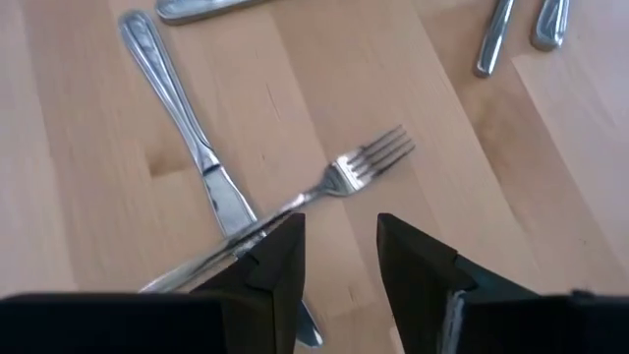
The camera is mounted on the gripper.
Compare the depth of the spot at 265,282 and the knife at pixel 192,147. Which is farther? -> The knife at pixel 192,147 is further.
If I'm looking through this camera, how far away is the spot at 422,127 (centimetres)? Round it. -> Maybe 19 cm.
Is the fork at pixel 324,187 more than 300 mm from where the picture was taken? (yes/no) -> No.
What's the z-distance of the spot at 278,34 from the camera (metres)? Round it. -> 0.20 m, roughly.
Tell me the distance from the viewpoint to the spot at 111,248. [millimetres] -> 161 mm from the camera.
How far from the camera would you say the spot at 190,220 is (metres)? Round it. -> Around 0.17 m.
